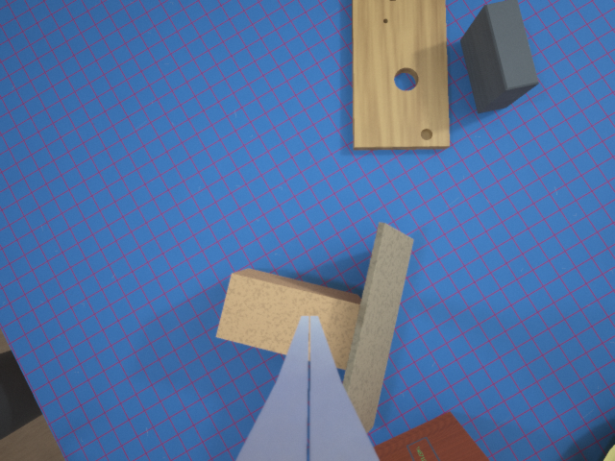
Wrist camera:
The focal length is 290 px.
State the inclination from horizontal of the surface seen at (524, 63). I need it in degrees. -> 0 deg.
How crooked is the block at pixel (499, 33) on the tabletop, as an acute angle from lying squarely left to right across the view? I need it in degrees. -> 79 deg.
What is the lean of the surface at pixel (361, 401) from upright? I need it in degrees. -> 33 deg.
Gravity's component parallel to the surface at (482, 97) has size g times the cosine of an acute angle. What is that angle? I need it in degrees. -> 0 deg.
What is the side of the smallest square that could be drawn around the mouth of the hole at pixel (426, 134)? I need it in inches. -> 0.4 inches.
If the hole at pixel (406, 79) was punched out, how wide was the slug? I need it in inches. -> 0.9 inches.
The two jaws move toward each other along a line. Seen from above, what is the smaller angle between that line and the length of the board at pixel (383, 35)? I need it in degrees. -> 89 deg.
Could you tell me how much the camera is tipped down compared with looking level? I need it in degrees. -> 86 deg.
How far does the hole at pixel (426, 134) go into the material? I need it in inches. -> 0.2 inches.
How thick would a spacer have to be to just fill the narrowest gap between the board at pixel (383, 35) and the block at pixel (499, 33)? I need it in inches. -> 0.6 inches.
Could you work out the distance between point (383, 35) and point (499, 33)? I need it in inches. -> 3.8 inches.
